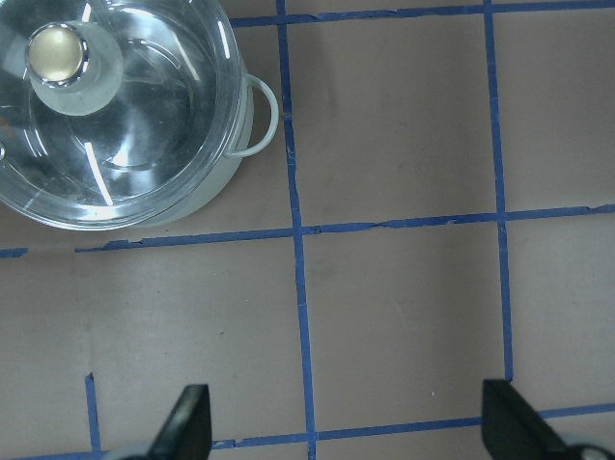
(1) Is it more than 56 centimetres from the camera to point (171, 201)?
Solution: No
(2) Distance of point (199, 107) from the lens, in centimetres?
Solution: Depth: 45.5 centimetres.
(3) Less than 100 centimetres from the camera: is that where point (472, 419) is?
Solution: Yes
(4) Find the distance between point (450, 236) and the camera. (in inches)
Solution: Point (450, 236) sits about 20.4 inches away.
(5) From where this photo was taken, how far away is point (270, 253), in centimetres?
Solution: Looks like 51.0 centimetres.
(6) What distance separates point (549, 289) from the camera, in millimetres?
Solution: I'd estimate 524 millimetres.
